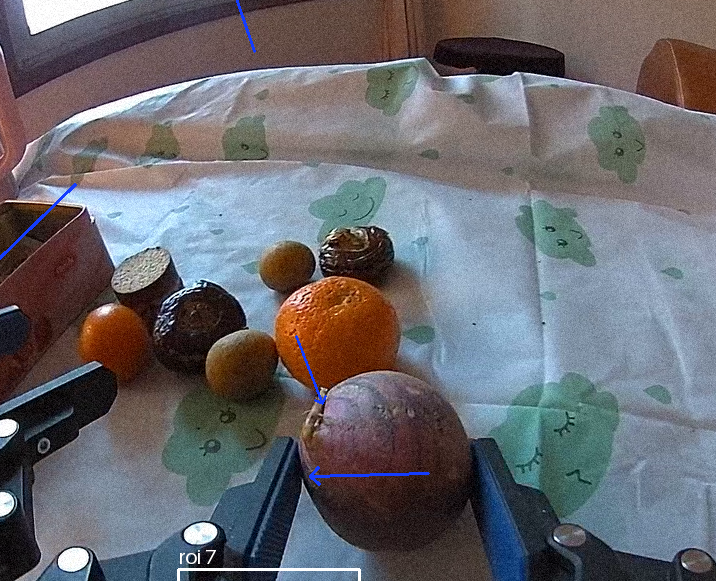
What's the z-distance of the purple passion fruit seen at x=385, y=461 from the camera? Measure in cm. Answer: Roughly 9.3 cm from the viewpoint.
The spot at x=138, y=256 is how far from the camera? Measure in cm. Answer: Looks like 20.5 cm.
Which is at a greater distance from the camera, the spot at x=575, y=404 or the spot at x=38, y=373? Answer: The spot at x=38, y=373 is the farther one.
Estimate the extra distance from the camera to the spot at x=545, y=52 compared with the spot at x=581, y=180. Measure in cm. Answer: Approximately 140.5 cm.
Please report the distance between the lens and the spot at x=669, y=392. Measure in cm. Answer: I'd say 14.5 cm.
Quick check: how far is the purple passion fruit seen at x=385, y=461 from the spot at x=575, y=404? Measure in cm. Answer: Best guess: 9.0 cm.
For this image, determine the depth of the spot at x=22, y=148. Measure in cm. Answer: 36.0 cm.
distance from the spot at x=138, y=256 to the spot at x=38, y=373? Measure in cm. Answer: Estimated: 8.5 cm.
